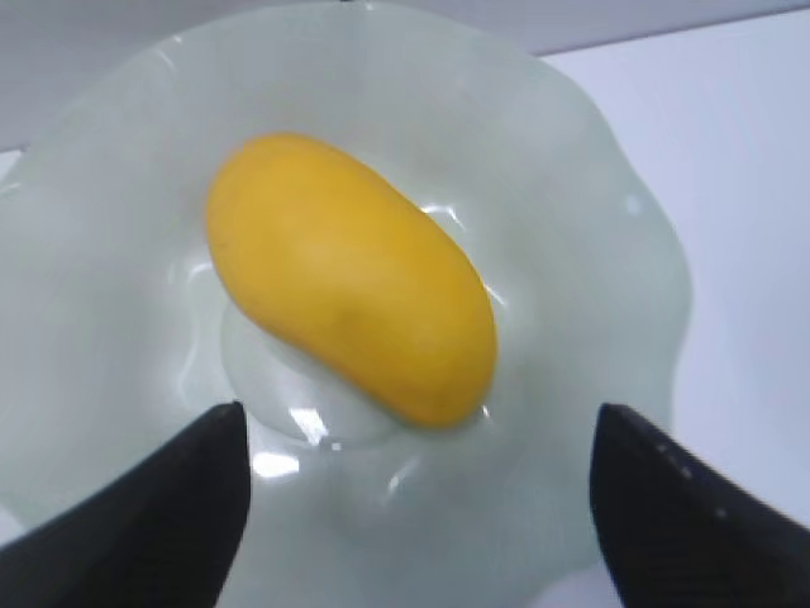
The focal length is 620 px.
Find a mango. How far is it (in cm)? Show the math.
Location: (336, 265)
Edge pixels: (214, 182), (494, 364)
Size in pixels = sqrt((494 - 214)^2 + (364 - 182)^2) = 334 px
Real size: about 10.5 cm
Distance = focal length * real size / size in pixels = 620 * 10.5 / 334 = 19.5 cm
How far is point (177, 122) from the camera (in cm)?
20.7
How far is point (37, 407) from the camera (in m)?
0.18
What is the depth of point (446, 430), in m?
0.22
